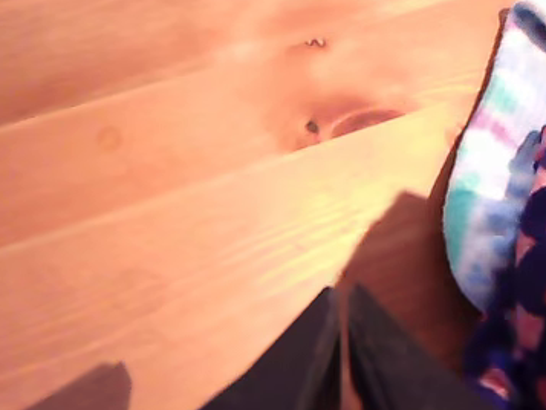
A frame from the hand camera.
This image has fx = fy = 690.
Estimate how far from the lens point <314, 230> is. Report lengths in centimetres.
28.2 centimetres

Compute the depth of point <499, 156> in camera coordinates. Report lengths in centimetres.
29.0 centimetres

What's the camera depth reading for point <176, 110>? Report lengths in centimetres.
29.1 centimetres

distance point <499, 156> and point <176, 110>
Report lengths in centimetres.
13.9 centimetres

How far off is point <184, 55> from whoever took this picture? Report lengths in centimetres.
29.8 centimetres

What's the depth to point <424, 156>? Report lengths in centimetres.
29.5 centimetres

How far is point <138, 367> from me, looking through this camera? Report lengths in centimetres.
26.3 centimetres

